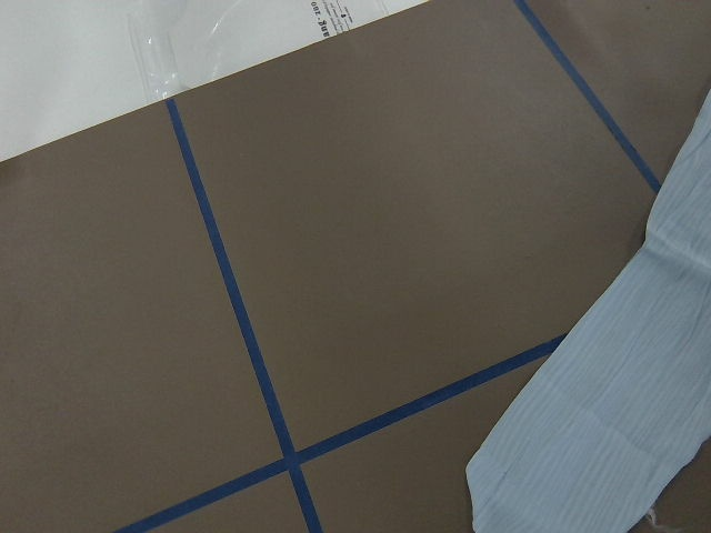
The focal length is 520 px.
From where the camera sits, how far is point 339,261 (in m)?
0.48

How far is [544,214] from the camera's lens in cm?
47.9

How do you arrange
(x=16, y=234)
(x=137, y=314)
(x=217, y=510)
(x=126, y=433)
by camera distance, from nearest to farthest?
(x=217, y=510), (x=126, y=433), (x=137, y=314), (x=16, y=234)

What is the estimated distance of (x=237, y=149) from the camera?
1.736 ft

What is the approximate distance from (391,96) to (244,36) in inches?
11.62

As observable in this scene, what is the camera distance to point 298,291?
18.45 inches

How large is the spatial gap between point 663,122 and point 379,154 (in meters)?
0.28

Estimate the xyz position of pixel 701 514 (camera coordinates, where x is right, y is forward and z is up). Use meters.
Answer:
(0.258, 0.383, -0.183)

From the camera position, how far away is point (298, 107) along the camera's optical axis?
543mm

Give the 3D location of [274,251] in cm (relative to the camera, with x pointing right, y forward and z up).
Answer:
(-7.6, 48.5, 1.7)

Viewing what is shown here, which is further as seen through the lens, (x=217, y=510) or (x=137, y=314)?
(x=137, y=314)

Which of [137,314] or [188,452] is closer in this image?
[188,452]

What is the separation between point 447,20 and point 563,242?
0.938 feet

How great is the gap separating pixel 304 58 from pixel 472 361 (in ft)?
1.21

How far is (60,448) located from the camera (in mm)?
432

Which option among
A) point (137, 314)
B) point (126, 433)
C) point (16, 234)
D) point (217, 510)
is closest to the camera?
point (217, 510)

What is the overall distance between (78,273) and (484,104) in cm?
43.3

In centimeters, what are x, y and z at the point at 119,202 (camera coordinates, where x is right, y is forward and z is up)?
(-23.6, 51.6, 6.7)

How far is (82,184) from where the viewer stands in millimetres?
526

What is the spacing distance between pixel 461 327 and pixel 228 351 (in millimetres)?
204

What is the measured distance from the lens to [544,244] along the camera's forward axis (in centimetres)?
46.9

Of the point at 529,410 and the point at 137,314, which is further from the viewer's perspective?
the point at 137,314

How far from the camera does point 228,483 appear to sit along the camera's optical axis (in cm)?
41.4
